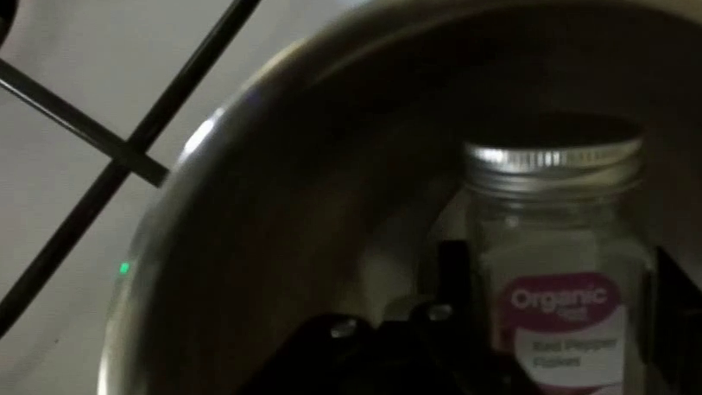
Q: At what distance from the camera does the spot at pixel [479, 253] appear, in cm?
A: 14 cm
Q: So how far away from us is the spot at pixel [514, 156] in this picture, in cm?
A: 13 cm
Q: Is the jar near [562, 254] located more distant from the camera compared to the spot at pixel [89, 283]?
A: No
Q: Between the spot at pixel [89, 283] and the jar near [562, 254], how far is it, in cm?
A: 18 cm
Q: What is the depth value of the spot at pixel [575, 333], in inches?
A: 5 in
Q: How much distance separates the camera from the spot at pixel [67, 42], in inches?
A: 10 in
